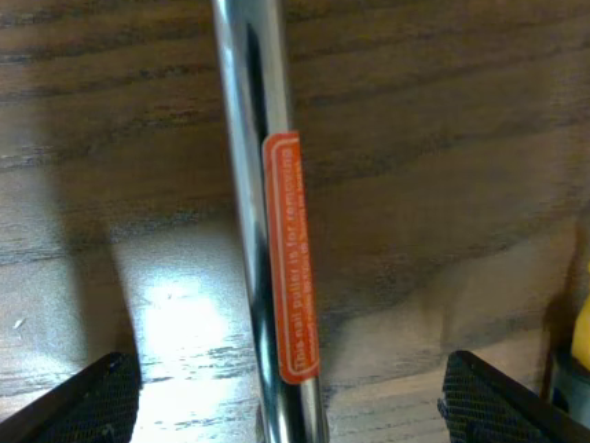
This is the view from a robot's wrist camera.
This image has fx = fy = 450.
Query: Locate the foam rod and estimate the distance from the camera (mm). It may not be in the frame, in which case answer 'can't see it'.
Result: can't see it
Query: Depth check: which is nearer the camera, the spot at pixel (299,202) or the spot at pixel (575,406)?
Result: The spot at pixel (299,202)
